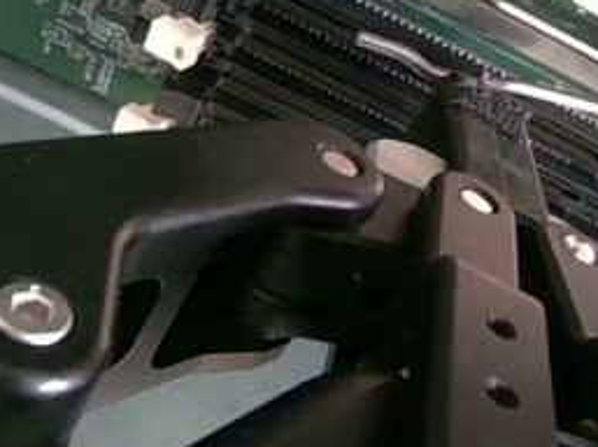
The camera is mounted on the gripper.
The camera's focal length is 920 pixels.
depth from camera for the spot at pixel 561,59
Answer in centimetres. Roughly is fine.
About 15 cm from the camera.
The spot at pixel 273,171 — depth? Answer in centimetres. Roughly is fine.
It's 11 cm away.
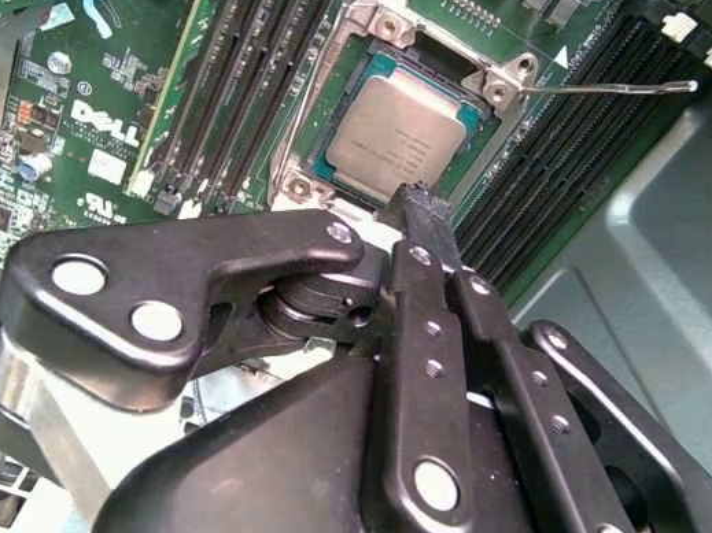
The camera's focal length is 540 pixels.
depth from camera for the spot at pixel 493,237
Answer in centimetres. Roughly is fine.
About 23 cm from the camera.
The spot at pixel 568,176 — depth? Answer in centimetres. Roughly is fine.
It's 21 cm away.
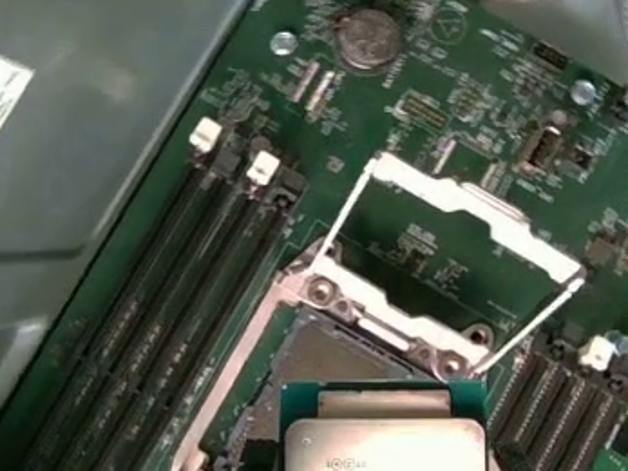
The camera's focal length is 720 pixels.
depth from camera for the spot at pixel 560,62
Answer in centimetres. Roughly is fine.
About 23 cm from the camera.
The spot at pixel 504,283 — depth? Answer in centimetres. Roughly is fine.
It's 23 cm away.
